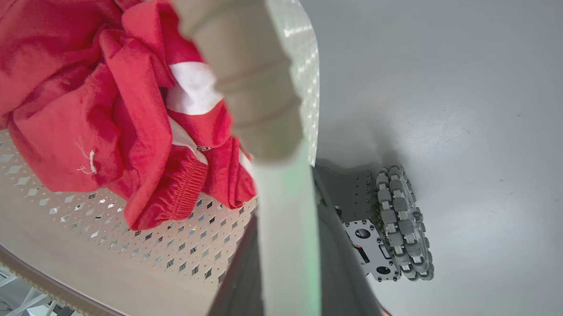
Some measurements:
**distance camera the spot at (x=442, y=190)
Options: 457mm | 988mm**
457mm

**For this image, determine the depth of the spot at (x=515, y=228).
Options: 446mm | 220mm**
446mm

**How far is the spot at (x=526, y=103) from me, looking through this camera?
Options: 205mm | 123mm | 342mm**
342mm

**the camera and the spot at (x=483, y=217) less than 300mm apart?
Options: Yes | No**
No

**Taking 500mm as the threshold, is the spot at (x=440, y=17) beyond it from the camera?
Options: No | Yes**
No

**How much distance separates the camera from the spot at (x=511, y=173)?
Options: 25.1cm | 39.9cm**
39.9cm

